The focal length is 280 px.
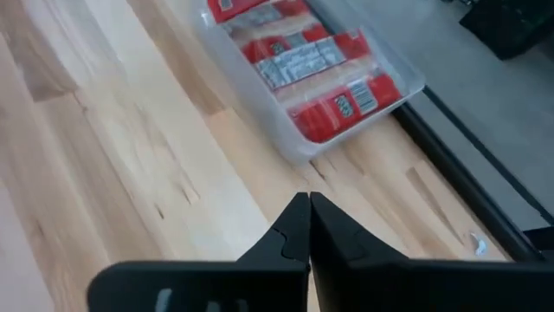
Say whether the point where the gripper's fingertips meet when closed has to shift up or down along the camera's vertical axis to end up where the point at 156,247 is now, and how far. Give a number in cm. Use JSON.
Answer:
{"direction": "down", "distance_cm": 6.0}

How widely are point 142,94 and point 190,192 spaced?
0.409ft

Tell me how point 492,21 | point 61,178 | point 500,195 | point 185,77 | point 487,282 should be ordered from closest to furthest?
1. point 487,282
2. point 61,178
3. point 185,77
4. point 500,195
5. point 492,21

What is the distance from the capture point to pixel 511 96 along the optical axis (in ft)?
6.535

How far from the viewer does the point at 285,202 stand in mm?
290

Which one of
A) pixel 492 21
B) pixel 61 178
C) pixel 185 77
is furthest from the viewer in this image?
pixel 492 21

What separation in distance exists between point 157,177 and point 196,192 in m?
0.039

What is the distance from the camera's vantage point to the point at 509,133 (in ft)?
5.962

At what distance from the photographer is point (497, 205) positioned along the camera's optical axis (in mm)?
340

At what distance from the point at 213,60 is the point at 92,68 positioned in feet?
0.437

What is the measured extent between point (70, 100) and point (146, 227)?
156 millimetres

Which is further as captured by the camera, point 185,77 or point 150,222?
point 185,77

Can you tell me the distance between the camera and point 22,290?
20.6 centimetres

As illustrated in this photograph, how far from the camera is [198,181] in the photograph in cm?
27.7

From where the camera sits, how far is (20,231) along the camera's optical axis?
0.221m

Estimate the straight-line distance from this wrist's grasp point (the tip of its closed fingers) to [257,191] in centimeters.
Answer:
18.2

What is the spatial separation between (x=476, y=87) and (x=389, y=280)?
241.0cm

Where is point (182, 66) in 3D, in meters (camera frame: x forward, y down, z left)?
(0.336, -0.109, 0.116)

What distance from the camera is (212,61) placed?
1.149 ft

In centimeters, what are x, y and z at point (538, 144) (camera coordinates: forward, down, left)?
(182.7, -8.3, -171.4)

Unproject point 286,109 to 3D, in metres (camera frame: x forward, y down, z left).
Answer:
(0.278, -0.047, -0.008)

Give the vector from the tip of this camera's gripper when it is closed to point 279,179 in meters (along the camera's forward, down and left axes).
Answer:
(0.190, 0.006, 0.010)

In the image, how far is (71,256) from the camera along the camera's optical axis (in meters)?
0.223

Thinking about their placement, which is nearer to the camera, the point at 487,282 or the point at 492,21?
the point at 487,282

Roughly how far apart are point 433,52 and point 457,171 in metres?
2.061

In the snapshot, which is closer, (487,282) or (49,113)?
(487,282)

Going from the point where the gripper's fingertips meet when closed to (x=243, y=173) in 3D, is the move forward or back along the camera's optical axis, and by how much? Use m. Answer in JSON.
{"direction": "forward", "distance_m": 0.184}
